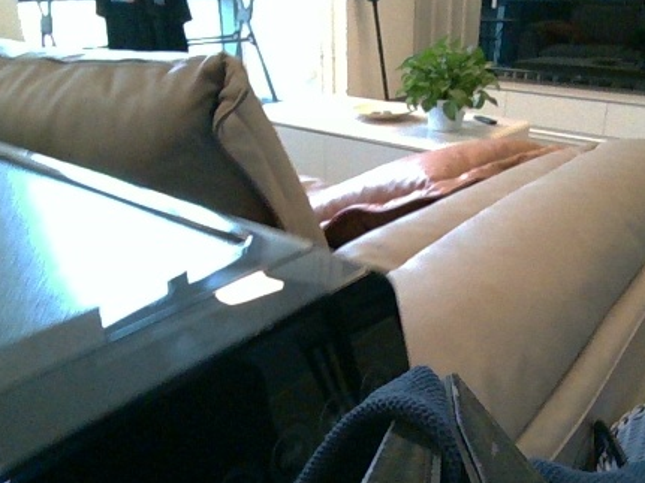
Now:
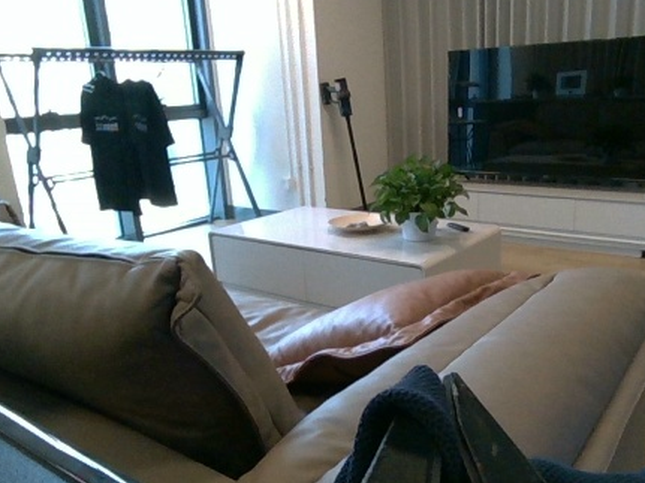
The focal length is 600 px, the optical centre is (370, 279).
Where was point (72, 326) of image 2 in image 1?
[108, 130]
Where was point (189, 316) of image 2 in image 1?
[231, 120]
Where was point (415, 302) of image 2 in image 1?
[451, 161]
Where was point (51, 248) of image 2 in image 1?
[82, 59]
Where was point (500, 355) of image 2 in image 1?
[545, 197]
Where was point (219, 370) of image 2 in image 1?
[259, 183]
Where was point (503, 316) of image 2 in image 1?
[543, 174]
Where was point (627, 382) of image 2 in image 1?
out of view
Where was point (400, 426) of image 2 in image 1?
on the gripper
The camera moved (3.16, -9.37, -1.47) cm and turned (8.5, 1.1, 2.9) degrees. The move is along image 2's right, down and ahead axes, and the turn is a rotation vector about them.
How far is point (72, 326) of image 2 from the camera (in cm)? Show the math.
Same point in image 1: (108, 130)
Lens distortion: small
Without the rotation = (108, 130) rotated by (-8.5, -1.1, -2.9) degrees = (96, 234)
Parallax in y = 234 - 326 = -92 px
Pixels from centre = 234 - 279 = -45 px
Depth = (focal length * move down - pixels from centre * move ahead) / parallax = (600 * (-9.37) - (-45) * (-1.47)) / (-92) = (-5622 - 66.15) / (-92) = -5688.15 / (-92) = 61.8 cm
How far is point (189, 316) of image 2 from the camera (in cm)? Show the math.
Same point in image 1: (231, 120)
Lens distortion: small
Without the rotation = (231, 120) rotated by (-8.5, -1.1, -2.9) degrees = (217, 219)
Parallax in y = 219 - 316 = -97 px
Pixels from centre = 219 - 279 = -60 px
Depth = (focal length * move down - pixels from centre * move ahead) / parallax = (600 * (-9.37) - (-60) * (-1.47)) / (-97) = (-5622 - 88.2) / (-97) = -5710.2 / (-97) = 58.9 cm
